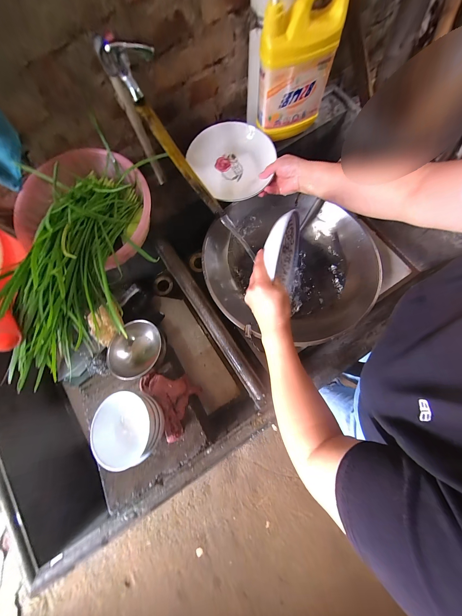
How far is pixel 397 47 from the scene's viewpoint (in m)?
0.660

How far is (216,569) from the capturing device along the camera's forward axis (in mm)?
970

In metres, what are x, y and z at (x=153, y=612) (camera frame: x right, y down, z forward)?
(-0.327, 1.279, 0.933)

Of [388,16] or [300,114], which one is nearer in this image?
[300,114]

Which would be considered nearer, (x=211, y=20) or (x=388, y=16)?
(x=211, y=20)

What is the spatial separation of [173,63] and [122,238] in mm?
386

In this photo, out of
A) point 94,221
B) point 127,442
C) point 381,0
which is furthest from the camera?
point 381,0

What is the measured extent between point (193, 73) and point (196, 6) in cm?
9.3

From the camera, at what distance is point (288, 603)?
903 mm

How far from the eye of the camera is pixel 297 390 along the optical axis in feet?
0.982

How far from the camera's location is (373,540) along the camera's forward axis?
16.2 cm

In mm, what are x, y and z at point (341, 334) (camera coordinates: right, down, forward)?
(234, 55, 471)

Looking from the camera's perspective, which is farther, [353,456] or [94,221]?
[94,221]

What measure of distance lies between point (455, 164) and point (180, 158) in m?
0.422

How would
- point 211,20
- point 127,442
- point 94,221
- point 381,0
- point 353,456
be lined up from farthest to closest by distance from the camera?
point 381,0
point 211,20
point 94,221
point 127,442
point 353,456

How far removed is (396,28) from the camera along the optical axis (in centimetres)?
62.7

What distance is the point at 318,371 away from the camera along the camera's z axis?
419mm

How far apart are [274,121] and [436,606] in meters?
0.692

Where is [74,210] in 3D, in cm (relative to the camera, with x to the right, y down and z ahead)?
(-27.8, -17.4, 39.4)

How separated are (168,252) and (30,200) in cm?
28.8

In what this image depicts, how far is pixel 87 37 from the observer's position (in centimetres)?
37.0

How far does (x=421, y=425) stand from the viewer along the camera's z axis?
0.591ft

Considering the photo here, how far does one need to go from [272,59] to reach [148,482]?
79.0cm
